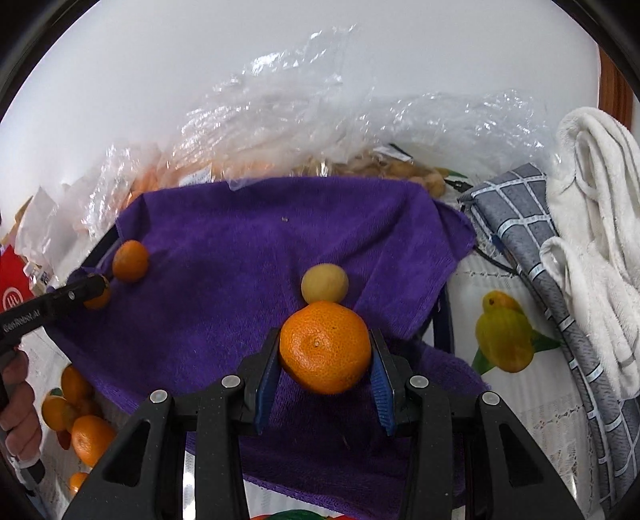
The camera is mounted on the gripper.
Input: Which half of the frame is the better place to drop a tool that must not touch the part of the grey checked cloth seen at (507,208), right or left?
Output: left
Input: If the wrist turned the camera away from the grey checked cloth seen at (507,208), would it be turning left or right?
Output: left
